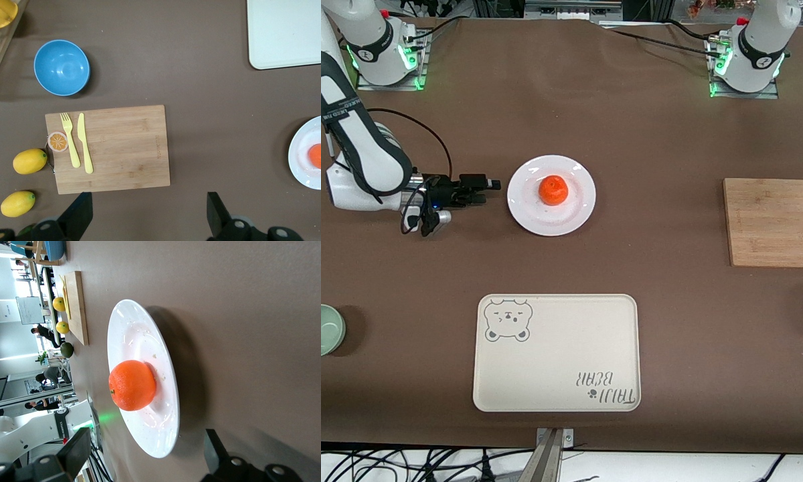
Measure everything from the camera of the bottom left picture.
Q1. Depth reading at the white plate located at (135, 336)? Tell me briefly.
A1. 12.1 in, roughly.

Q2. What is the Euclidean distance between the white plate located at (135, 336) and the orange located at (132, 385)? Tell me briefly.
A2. Around 3.4 in.

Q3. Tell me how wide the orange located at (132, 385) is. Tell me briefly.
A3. It measures about 2.6 in.

